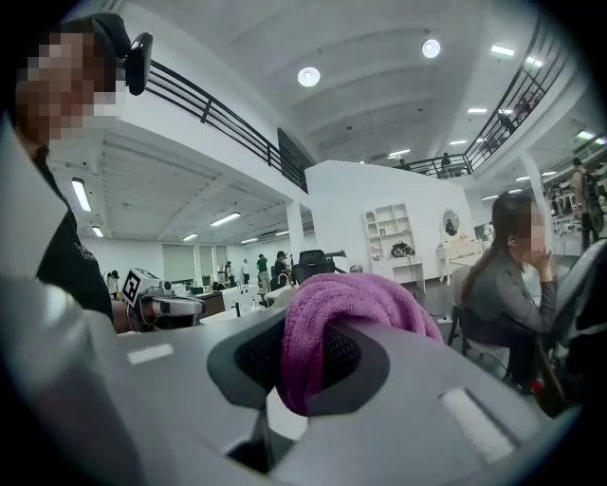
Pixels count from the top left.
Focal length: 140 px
Query: How far away from the viewer does point (367,198) sit? No need to be exact. Write numbers in words.
Result: three hundred forty centimetres
Query: How far from point (400,226) is point (282,331)? No need to be exact. Write numbers in words.
Result: three hundred seventy centimetres
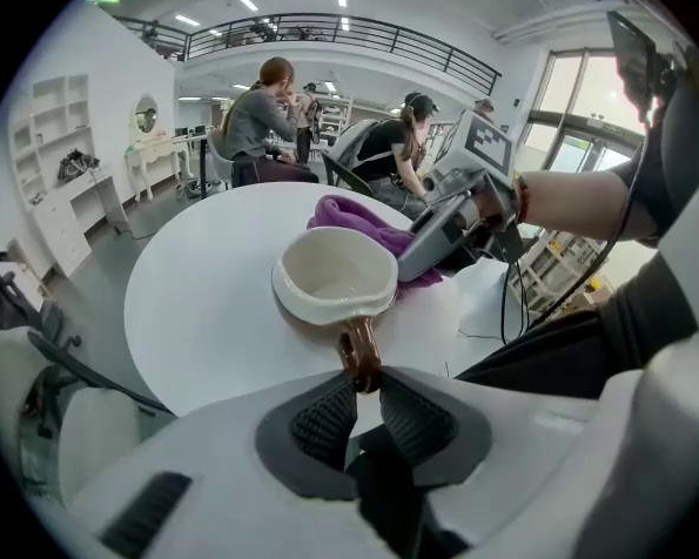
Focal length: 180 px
Query: How far away from the viewer does point (255,147) sit? No need to be exact. Write numbers in words.
Result: eighty-one centimetres
Query: How far from point (350,237) is point (452,219)? No need to be exact. Write numbers in words.
Result: nine centimetres
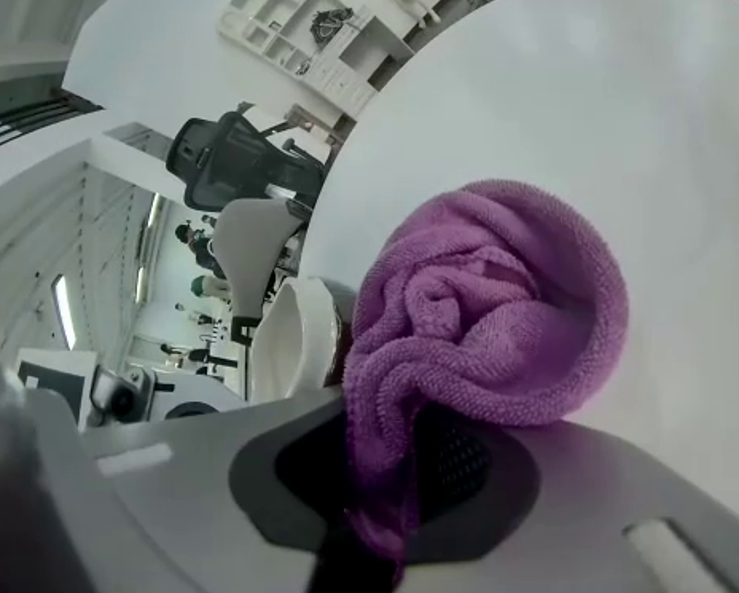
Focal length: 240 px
Query: How far away from the viewer does point (429,306) sit? No need to be exact. Write numbers in words.
Result: nine centimetres
Query: How far from point (429,306) is point (448,120)? No need to be exact. Write numbers in words.
Result: nineteen centimetres
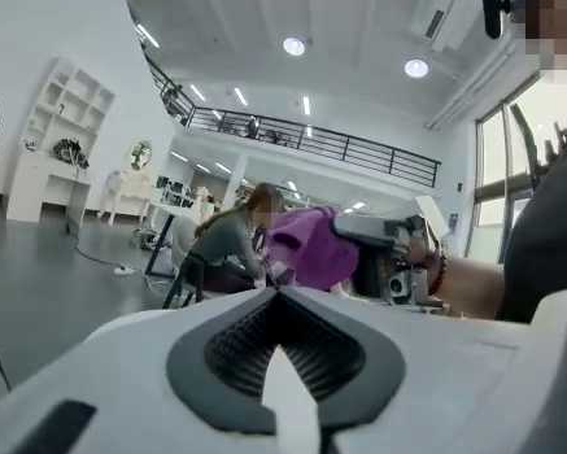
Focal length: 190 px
Query: How far away from the viewer does point (360,221) sit? No need to be exact. Write numbers in words.
Result: twenty-one centimetres
Query: How far from point (393,260) is point (199,317)? No need to be exact. Write numbers in words.
Result: twenty-two centimetres
